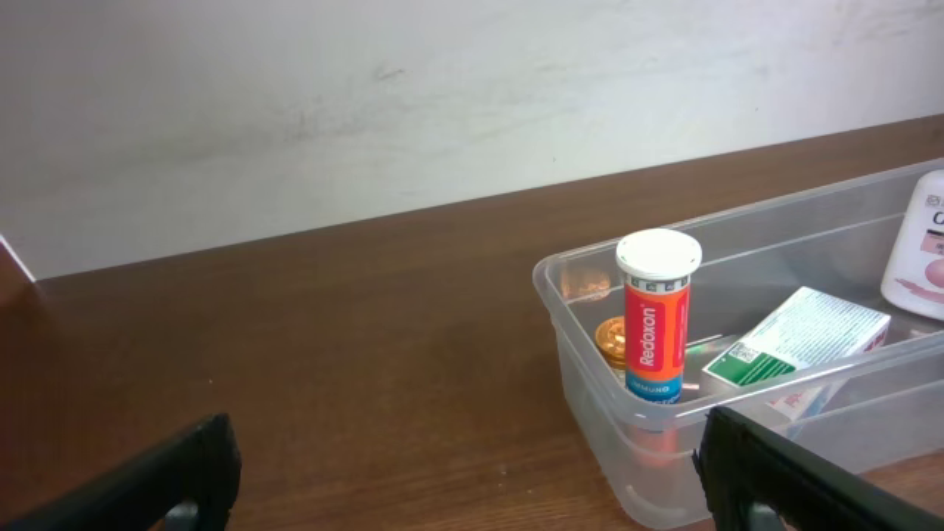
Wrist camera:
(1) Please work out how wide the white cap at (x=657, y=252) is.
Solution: approximately 1.4 in
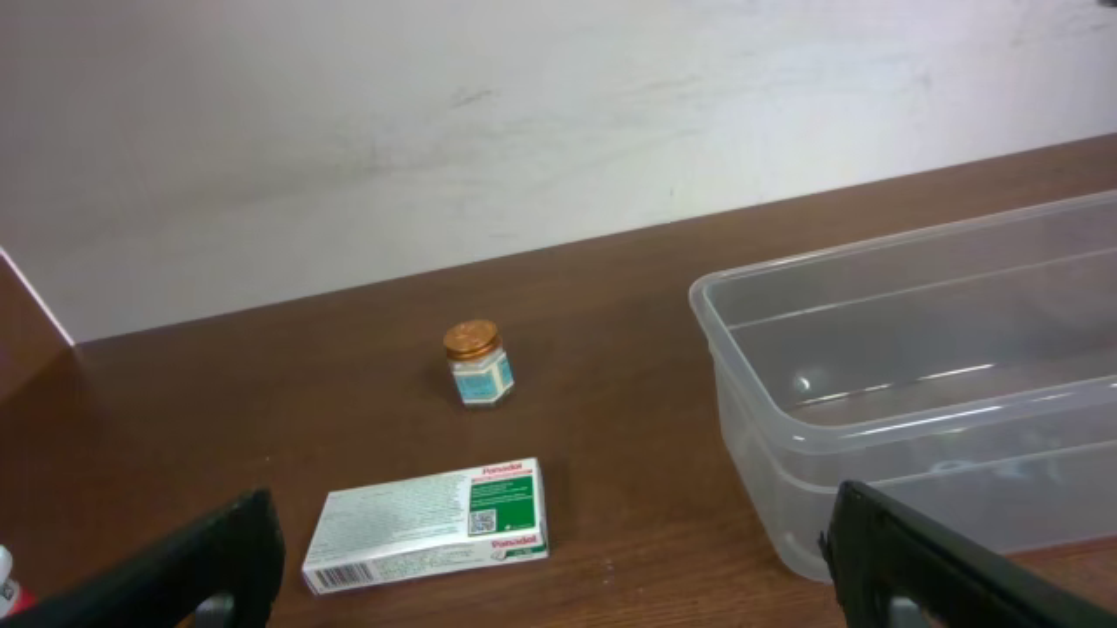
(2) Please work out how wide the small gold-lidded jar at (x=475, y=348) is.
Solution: approximately 1.5 in
